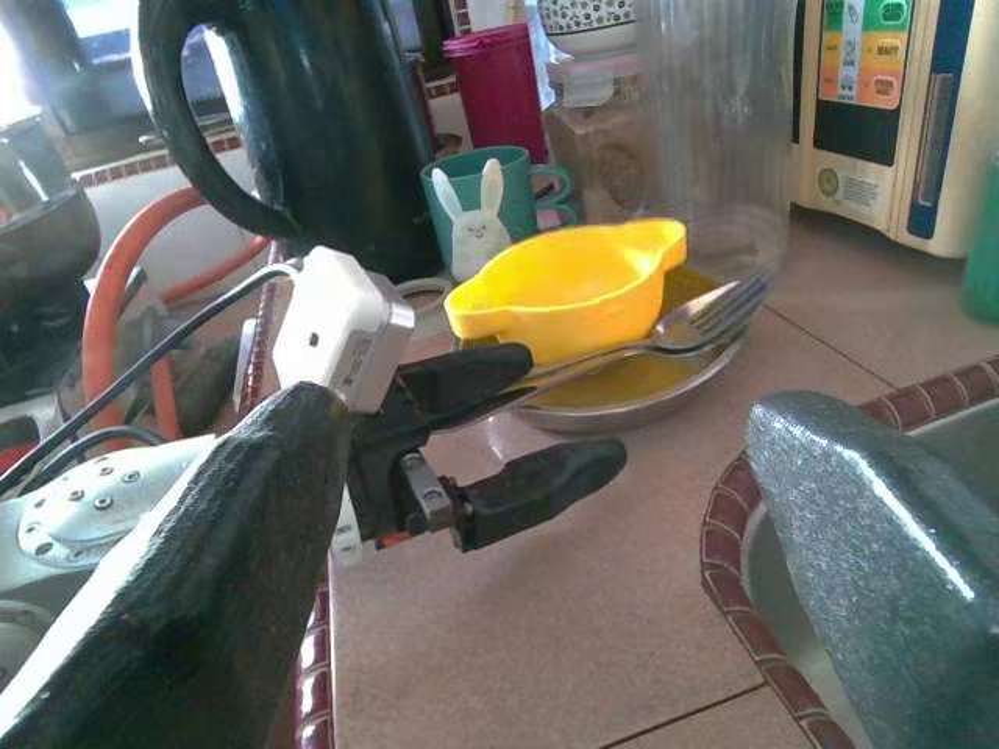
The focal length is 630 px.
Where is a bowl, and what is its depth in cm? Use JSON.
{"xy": [556, 276], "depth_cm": 39.3}
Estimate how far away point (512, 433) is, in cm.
33.6
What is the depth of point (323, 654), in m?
0.243
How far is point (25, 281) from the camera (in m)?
0.604
